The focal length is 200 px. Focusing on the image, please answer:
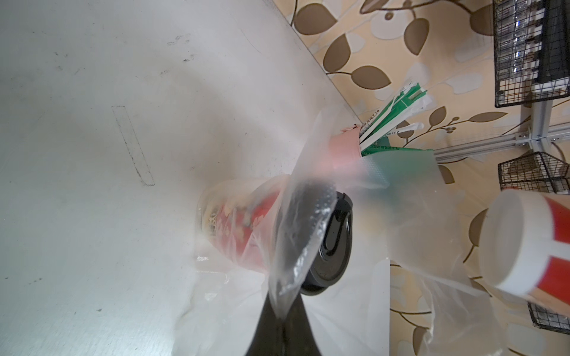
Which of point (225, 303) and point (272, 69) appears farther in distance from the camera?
point (272, 69)

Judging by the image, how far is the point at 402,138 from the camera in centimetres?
74.4

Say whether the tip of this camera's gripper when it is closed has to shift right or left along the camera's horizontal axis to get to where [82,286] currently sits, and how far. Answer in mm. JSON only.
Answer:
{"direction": "left", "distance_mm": 187}

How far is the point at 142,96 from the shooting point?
239 millimetres

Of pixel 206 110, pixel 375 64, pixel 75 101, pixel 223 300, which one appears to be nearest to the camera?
pixel 75 101

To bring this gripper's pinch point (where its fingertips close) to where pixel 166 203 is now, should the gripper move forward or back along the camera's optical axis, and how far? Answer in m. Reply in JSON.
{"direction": "forward", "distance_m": 0.145}

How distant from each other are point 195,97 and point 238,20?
183 mm

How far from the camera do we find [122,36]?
0.233 m

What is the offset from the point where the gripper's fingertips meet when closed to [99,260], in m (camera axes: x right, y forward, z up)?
(-0.181, 0.098, -0.026)

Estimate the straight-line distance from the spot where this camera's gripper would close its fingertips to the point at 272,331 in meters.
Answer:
0.031

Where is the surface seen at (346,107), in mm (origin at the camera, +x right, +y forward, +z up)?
(195, 616, 203)

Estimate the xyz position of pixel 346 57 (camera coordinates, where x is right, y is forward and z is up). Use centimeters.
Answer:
(17.2, 54.3, 30.8)

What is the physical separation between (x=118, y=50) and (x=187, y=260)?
24.5cm

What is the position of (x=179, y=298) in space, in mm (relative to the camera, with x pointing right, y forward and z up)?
(-125, 236, -135)

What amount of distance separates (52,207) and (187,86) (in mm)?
190

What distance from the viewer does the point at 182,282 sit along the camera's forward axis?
0.241 meters

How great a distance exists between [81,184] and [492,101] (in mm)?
885

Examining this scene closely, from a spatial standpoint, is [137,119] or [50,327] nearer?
[50,327]

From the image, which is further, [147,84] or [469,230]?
[469,230]

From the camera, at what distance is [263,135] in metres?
0.365

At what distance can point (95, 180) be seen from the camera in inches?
7.87

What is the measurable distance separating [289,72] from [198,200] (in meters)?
0.332

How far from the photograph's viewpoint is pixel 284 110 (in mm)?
414

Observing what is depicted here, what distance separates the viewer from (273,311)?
0.074 meters

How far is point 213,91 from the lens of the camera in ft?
0.999

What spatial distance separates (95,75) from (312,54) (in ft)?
1.627

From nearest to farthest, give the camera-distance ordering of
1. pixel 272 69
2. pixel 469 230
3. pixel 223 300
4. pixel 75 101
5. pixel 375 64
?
1. pixel 75 101
2. pixel 223 300
3. pixel 272 69
4. pixel 375 64
5. pixel 469 230
